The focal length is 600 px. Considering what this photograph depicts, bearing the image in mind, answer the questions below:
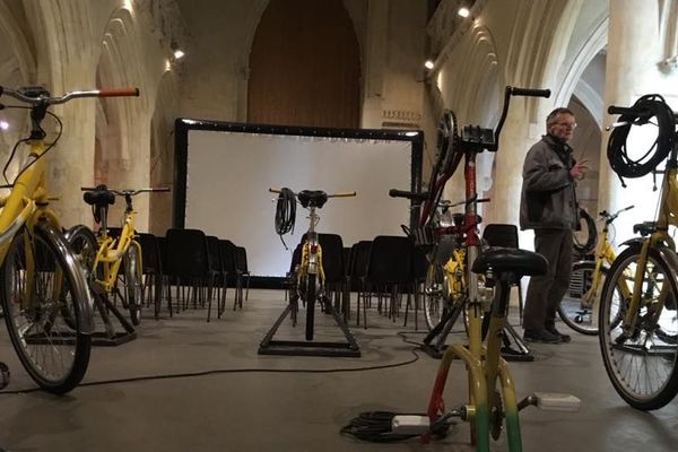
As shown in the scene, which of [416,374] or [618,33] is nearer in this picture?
[416,374]

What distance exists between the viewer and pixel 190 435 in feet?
6.82

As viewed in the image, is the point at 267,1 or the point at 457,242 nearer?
the point at 457,242

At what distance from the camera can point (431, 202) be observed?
7.55 ft

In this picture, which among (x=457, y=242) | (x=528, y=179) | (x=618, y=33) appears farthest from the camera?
(x=618, y=33)

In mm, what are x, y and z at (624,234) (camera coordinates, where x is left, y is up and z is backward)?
(-2425, -72, -5137)

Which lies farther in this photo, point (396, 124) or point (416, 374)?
point (396, 124)

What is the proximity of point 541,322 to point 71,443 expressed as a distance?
131 inches

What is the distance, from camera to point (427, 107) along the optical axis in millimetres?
15898

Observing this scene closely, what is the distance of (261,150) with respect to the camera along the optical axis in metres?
9.92

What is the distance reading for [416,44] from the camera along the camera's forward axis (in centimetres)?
1605

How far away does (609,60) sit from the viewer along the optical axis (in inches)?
219

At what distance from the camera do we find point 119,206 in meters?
13.4

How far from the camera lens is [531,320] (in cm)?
432

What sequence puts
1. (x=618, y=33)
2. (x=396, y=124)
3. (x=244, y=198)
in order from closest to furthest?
(x=618, y=33) < (x=244, y=198) < (x=396, y=124)

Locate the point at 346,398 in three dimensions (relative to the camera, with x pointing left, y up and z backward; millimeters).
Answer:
(-32, -761, -2668)

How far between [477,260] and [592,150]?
54.9 feet

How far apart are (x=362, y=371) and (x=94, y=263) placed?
6.66 feet

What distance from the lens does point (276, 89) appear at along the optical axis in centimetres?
1781

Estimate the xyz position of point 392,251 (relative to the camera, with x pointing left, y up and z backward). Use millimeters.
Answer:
(-472, -224, -5316)

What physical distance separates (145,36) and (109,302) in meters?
9.55

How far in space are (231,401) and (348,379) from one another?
2.37 ft

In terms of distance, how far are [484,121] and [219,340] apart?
11.0 metres
